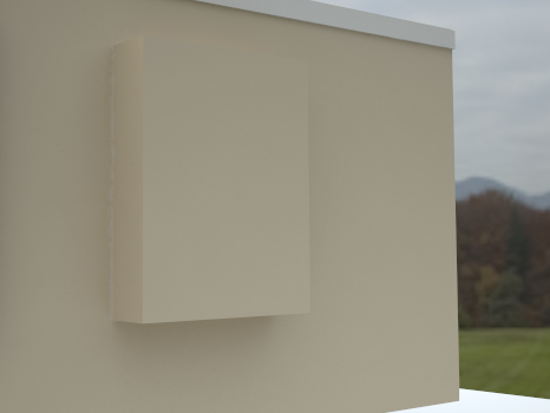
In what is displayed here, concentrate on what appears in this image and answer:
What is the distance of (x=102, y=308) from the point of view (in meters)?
5.08

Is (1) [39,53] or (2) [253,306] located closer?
(1) [39,53]

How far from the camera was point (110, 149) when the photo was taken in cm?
513

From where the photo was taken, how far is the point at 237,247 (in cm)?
527

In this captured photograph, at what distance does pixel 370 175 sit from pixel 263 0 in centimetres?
126

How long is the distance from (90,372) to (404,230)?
2.32m

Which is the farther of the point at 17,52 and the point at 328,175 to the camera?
the point at 328,175

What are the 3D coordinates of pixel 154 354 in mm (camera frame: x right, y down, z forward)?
(-603, 737, 5259)

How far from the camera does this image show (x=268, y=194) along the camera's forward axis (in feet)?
17.8

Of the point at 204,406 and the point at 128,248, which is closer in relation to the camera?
the point at 128,248

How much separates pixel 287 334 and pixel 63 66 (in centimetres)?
195

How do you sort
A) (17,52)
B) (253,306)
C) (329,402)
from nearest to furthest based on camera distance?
1. (17,52)
2. (253,306)
3. (329,402)

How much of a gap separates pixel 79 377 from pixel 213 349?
788mm

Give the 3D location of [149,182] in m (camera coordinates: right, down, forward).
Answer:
(-0.59, -0.12, 4.94)

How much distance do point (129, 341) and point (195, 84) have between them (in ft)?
4.28

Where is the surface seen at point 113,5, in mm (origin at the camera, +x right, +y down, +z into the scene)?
(-800, -1000, 5172)

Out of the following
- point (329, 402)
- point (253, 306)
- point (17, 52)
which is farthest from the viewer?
point (329, 402)

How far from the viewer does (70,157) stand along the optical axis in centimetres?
499

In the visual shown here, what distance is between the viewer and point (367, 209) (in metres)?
6.28

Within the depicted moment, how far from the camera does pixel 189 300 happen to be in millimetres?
5068

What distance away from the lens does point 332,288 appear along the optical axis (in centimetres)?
607

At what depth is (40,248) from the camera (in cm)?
488

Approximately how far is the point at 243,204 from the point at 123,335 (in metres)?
0.88
